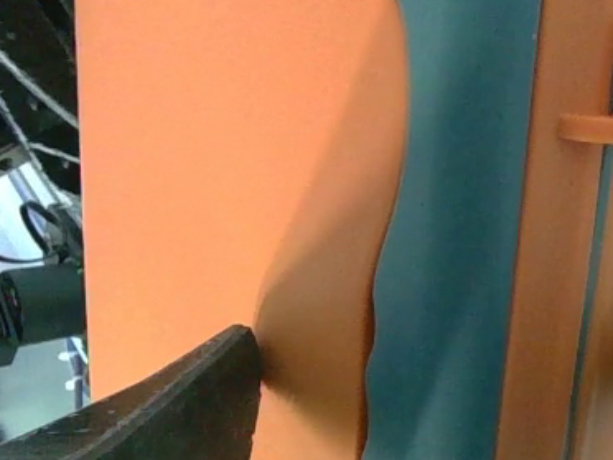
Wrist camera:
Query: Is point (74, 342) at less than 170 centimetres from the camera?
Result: Yes.
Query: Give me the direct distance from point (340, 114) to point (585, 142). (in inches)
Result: 1.6
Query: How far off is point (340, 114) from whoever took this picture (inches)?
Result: 4.7
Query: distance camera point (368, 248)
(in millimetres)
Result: 116
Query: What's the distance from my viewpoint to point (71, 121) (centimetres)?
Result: 26.9
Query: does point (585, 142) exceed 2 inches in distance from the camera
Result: Yes.
